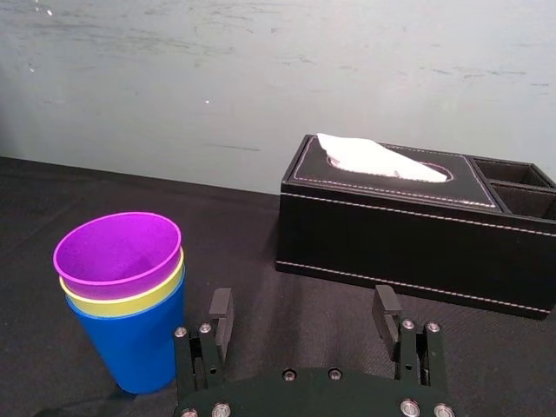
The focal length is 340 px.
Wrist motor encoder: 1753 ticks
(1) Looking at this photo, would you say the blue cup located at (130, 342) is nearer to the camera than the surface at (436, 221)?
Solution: Yes
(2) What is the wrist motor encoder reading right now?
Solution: The wrist motor encoder reads 1753 ticks.
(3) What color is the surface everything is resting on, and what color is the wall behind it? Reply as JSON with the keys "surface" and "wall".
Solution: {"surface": "black", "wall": "gray"}
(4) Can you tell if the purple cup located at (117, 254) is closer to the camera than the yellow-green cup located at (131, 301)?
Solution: No
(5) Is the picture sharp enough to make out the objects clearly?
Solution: Yes, the objects are reasonably sharp and easy to make out.
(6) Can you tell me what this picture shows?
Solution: A black two-fingered gripper is in front of a stack of colorful cups and a black tissue box with white stitching, with a gray wall behind them.
